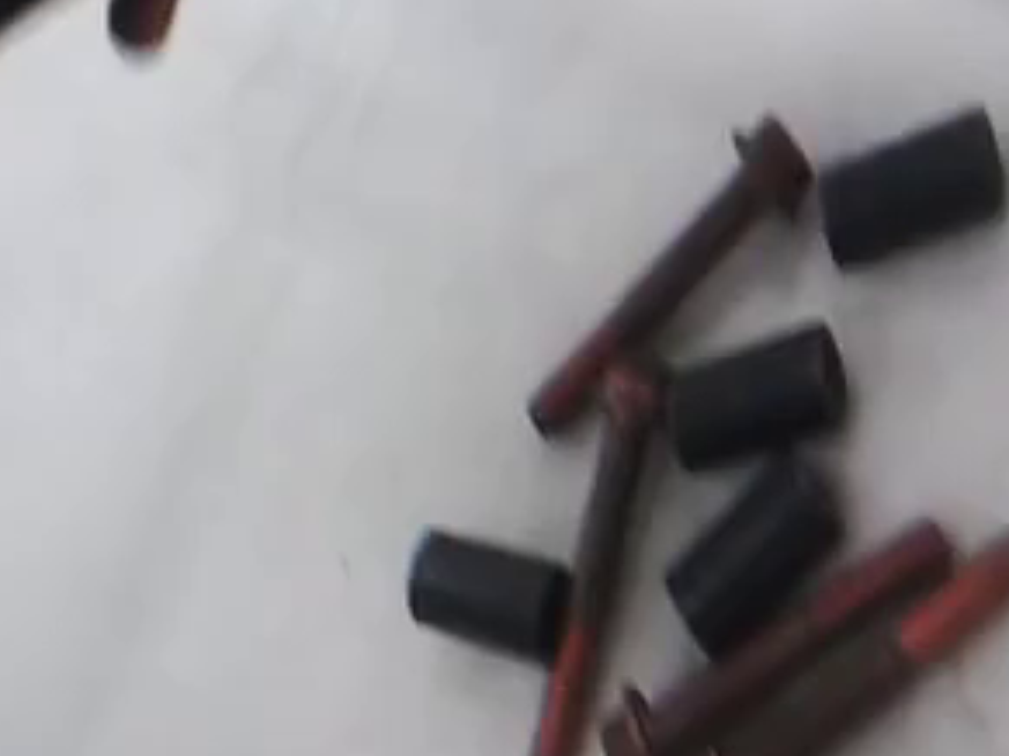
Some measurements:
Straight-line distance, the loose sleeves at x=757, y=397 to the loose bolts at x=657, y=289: 3cm.
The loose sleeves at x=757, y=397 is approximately 2cm in width.
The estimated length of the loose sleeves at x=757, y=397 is 4cm.
